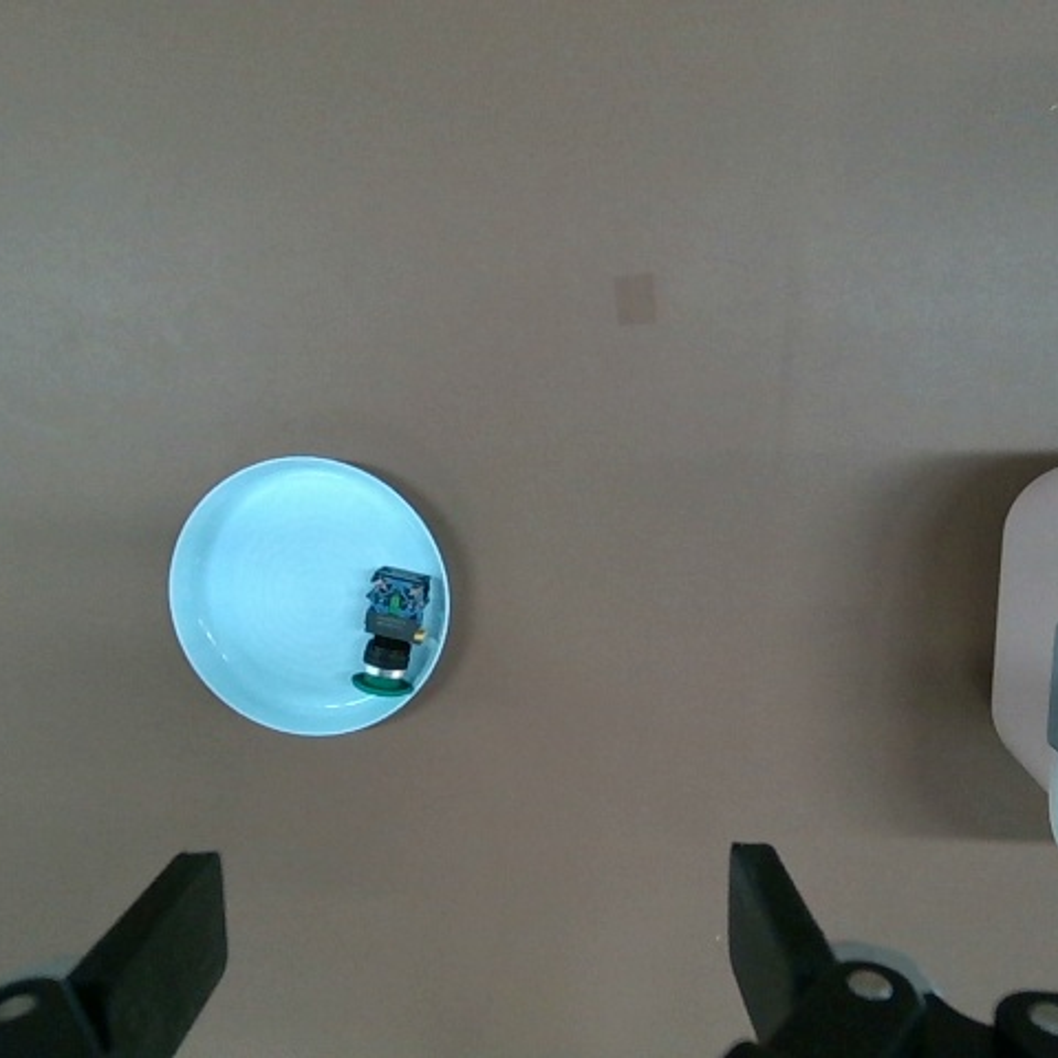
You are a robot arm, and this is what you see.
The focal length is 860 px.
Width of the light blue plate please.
About 183 mm.
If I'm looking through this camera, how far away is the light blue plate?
About 566 mm.
